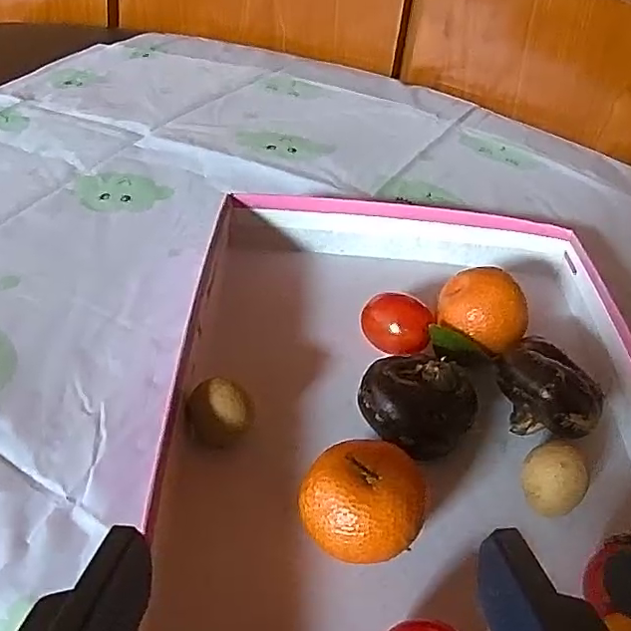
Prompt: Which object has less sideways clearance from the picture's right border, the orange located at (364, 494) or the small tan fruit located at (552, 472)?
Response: The small tan fruit

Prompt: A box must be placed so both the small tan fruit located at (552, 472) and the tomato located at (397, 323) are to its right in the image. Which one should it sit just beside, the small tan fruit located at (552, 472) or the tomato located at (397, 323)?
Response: The tomato

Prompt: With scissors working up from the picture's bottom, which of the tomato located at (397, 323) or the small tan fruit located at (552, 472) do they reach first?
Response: The small tan fruit

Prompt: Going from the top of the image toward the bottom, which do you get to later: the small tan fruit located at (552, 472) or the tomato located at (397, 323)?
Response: The small tan fruit

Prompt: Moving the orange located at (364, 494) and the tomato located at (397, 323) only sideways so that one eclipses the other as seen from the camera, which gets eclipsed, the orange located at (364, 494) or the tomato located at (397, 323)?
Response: The tomato

